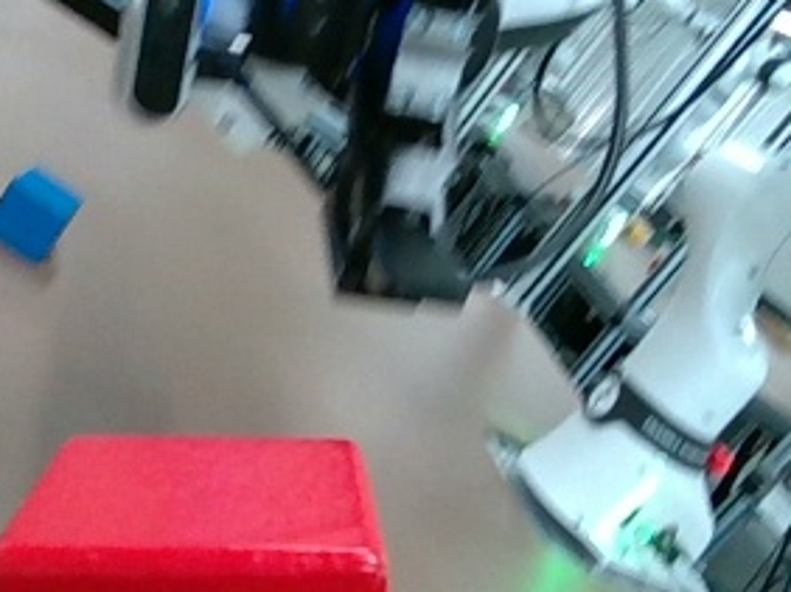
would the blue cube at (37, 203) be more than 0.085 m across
No.
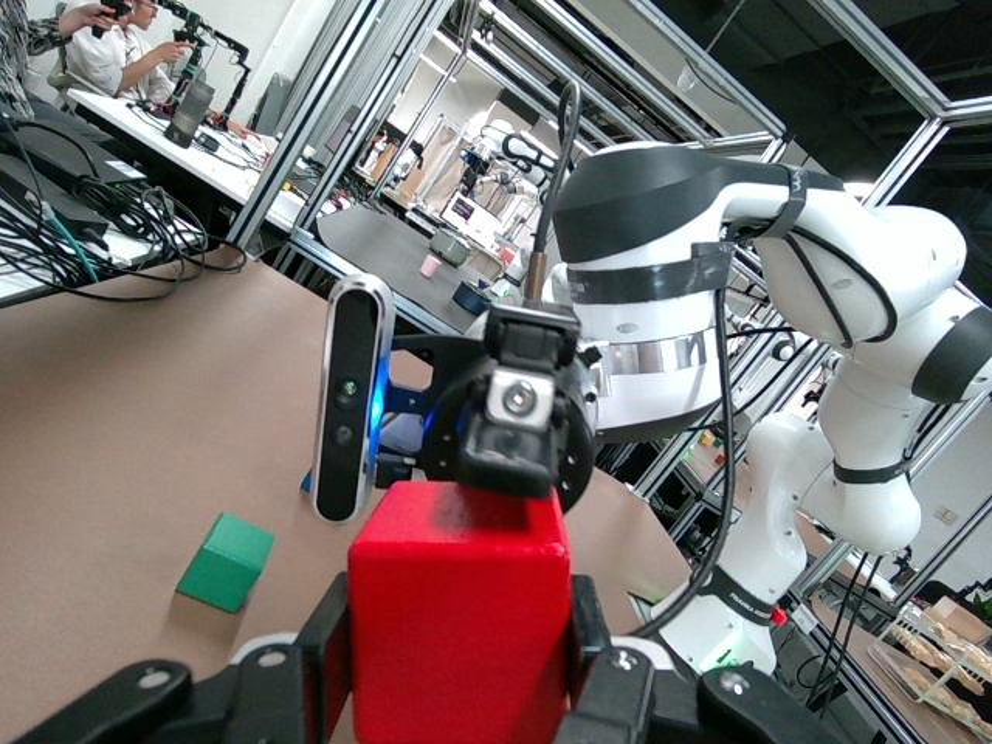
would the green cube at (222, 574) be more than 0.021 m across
Yes.
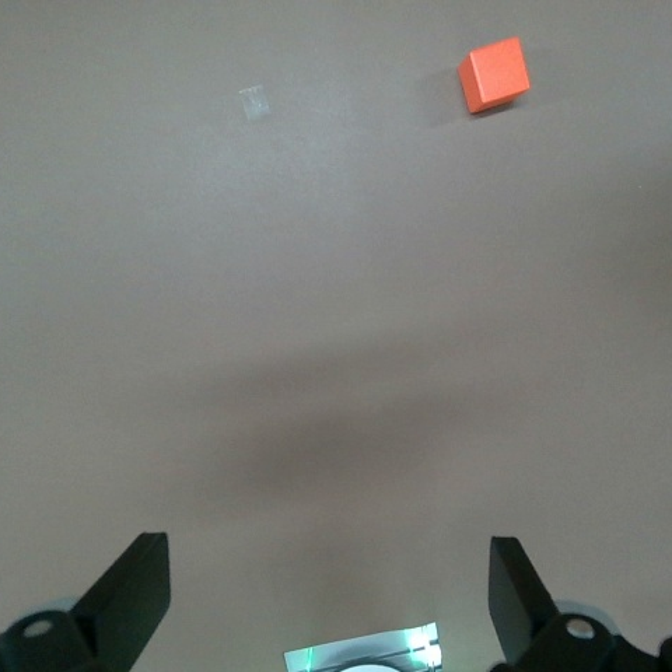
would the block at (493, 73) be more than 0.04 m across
Yes.
